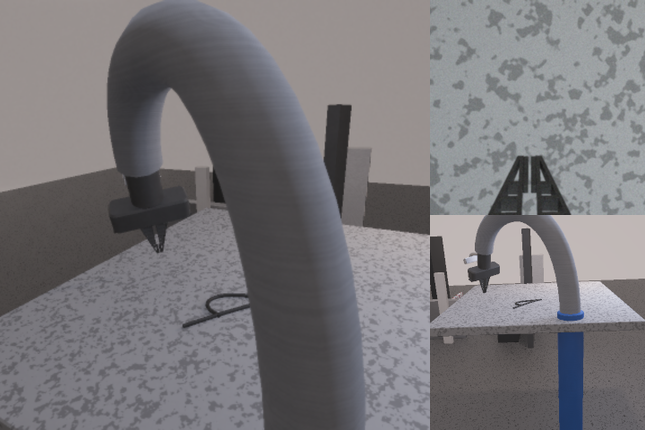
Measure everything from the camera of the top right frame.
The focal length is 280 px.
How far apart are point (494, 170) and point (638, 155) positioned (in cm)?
9.7

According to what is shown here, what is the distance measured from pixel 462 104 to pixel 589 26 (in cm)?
9.0

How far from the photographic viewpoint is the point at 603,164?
7.24 inches

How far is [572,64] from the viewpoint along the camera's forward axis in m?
0.170

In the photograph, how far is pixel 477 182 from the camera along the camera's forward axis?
0.172 metres

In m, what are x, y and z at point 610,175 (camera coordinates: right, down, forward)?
(0.049, 0.046, 0.186)

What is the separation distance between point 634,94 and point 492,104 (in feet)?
0.300

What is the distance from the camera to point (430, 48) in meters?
0.156

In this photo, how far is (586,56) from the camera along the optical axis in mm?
171

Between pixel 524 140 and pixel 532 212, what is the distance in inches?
1.93

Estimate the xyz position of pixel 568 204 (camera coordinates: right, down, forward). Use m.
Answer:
(0.021, 0.065, 0.184)

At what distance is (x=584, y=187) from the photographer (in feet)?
0.605

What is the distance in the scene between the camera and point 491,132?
0.169m

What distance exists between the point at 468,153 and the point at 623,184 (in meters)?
0.106

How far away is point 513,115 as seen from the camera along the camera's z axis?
0.555 ft

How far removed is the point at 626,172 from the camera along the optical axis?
0.188m

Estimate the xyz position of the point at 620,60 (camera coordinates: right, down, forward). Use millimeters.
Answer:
(53, -30, 175)
